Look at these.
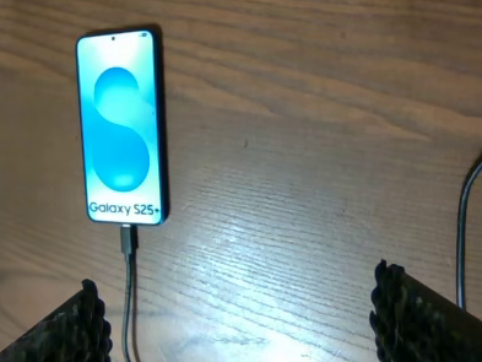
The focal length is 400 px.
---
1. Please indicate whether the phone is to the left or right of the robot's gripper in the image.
Left
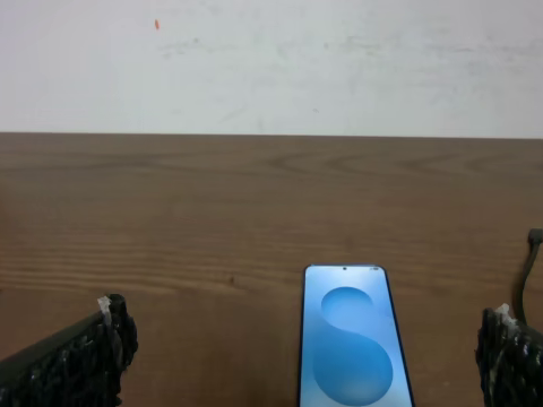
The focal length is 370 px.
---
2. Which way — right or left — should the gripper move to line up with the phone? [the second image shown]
Right
